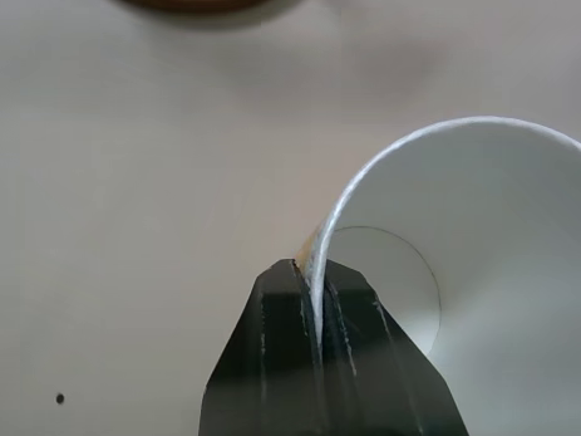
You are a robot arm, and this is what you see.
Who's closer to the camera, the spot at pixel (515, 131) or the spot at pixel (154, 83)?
The spot at pixel (515, 131) is nearer the lens.
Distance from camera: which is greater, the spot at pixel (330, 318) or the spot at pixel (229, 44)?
I'd go with the spot at pixel (229, 44).
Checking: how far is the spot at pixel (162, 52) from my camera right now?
Around 16.9 centimetres.
